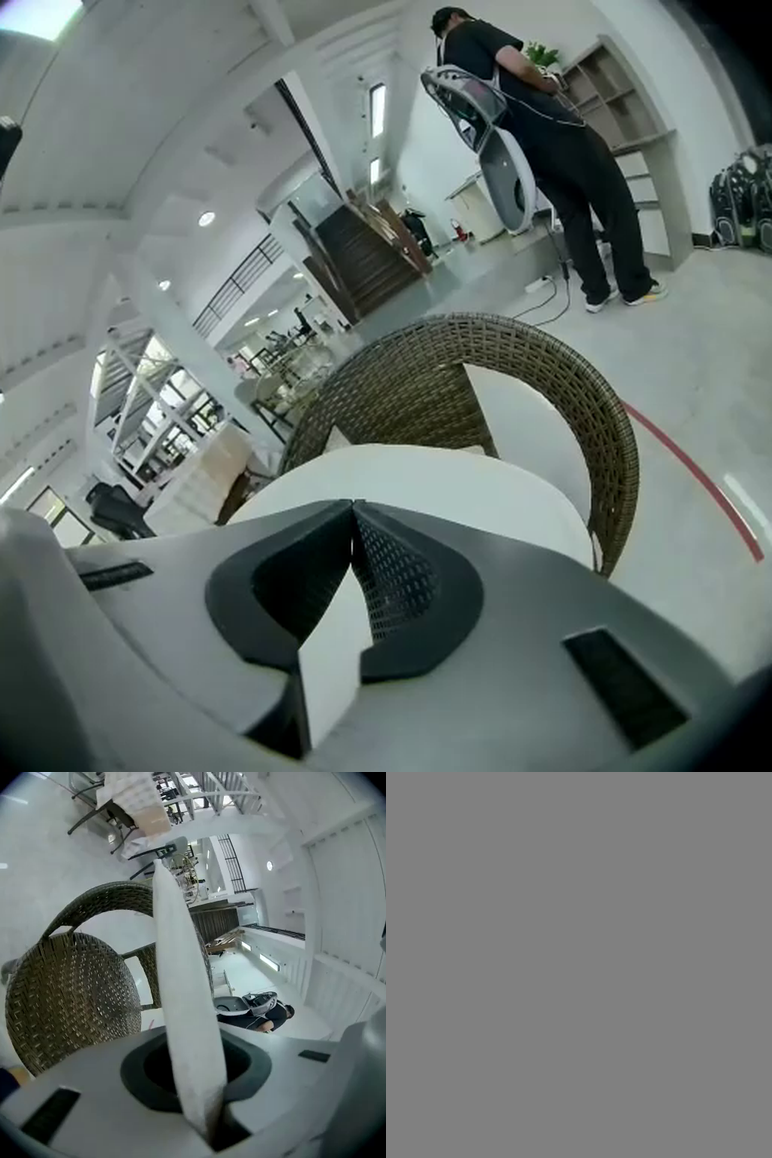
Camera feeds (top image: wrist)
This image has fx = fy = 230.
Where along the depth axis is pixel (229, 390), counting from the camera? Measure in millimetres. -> Pixel (229, 390) sits about 1624 mm away.
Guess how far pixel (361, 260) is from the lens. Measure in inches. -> It's roughly 144.4 in from the lens.
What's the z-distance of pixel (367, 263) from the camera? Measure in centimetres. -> Looks like 356.4 cm.
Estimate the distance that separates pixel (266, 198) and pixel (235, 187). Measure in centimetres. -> Roughly 83.5 cm in a straight line.
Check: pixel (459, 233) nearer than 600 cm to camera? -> Yes
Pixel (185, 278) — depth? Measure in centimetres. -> The camera is 443.1 cm from pixel (185, 278).
